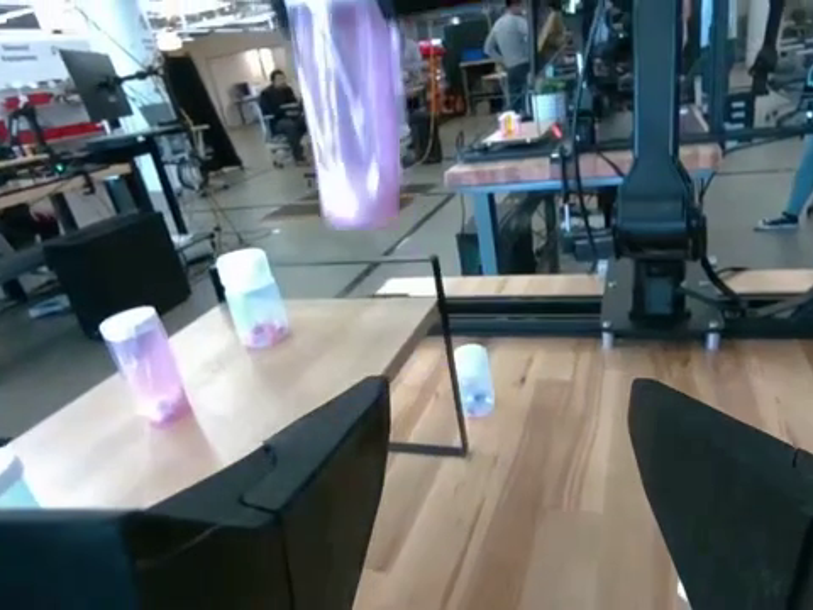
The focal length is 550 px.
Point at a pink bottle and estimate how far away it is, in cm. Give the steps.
Location: (134, 332)
Opposite edges: (123, 312), (174, 417)
Span in the image = sqrt((174 - 123)^2 + (417 - 312)^2) = 117 px
Actual span: about 6.4 cm
Depth = focal length * actual span / span in the image = 550 * 6.4 / 117 = 30.1 cm
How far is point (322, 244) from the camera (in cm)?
394.6
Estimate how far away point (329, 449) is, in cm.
7.2
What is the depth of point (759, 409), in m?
0.47
